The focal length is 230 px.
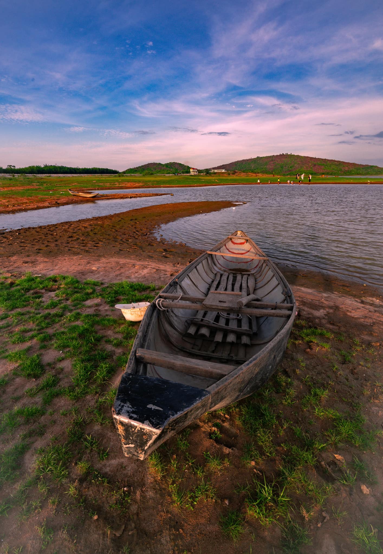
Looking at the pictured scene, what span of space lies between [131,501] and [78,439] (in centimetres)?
125

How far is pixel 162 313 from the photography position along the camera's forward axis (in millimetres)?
5215

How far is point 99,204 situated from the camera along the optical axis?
37.7m

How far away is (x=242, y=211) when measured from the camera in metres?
30.6

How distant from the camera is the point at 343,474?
3.18 m

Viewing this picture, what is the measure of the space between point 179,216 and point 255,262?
60.8ft

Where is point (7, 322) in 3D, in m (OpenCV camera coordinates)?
(-5.07, 1.26, 6.20)

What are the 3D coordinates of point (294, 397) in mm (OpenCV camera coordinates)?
(1971, 2315, 4328)

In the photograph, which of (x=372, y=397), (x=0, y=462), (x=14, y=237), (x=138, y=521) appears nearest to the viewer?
(x=138, y=521)

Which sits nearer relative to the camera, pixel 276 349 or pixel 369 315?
pixel 276 349

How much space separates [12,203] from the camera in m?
32.8

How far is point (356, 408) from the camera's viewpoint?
411cm

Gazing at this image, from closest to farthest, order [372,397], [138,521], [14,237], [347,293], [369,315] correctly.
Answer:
[138,521] < [372,397] < [369,315] < [347,293] < [14,237]

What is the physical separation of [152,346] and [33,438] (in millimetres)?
2209

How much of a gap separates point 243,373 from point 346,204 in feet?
139

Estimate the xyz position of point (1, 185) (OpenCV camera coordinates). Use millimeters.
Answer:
(-47764, -23048, 56594)

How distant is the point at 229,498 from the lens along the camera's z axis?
9.55 ft

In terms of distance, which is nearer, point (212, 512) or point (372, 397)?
point (212, 512)

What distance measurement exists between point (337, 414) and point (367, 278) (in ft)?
29.5

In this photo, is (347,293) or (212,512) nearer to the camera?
(212,512)

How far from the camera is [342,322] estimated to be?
6891mm

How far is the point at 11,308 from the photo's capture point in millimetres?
6816

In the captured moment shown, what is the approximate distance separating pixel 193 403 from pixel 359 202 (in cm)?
4733
